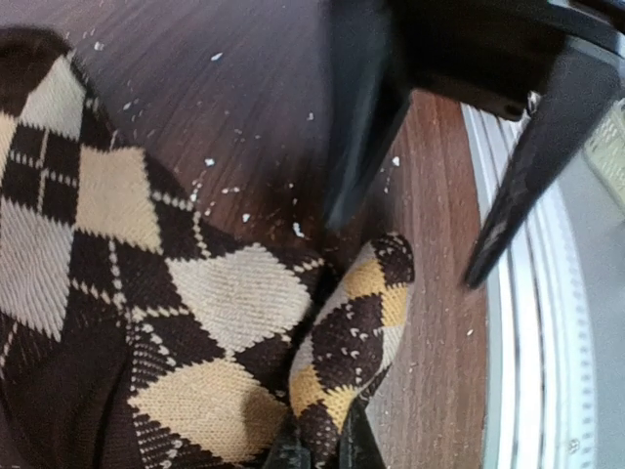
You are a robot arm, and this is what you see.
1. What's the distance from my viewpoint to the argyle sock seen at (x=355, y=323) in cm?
Maybe 8.9 cm.
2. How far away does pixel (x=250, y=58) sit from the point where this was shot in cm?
16.4 cm from the camera.
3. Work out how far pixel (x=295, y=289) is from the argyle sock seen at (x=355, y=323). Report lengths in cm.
That's roughly 2.4 cm.
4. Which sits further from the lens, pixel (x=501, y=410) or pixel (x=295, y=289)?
Pixel (x=501, y=410) is more distant.
